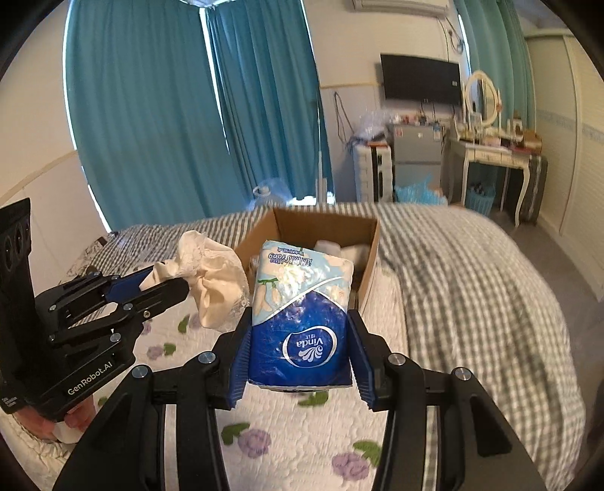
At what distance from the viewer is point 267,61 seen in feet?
5.153

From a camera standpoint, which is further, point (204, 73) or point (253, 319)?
point (204, 73)

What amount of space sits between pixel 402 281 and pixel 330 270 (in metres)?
0.335

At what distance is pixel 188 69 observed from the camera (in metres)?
1.261

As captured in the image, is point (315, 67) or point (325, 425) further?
point (315, 67)

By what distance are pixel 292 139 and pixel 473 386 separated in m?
2.227

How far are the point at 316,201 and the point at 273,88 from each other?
1183 millimetres

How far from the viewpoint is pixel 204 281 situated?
0.530 ft

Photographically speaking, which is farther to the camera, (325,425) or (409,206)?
(409,206)

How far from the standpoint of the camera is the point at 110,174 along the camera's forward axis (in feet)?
2.807

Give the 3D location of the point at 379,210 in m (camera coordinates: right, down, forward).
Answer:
(0.220, -0.119, 0.618)

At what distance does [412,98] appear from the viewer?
1463 millimetres

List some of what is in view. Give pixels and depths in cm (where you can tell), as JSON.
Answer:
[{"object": "floral quilt", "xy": [264, 434], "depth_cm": 23.4}, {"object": "open cardboard box", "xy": [370, 242]}, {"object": "grey checked blanket", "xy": [472, 283], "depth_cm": 33.8}]

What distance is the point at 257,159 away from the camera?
2.149 meters

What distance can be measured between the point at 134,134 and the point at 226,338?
1469 mm

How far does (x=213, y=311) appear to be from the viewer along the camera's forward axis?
16.4cm

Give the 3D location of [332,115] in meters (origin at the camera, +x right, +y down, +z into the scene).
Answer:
(0.276, -1.205, 1.774)

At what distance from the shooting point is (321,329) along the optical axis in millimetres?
106
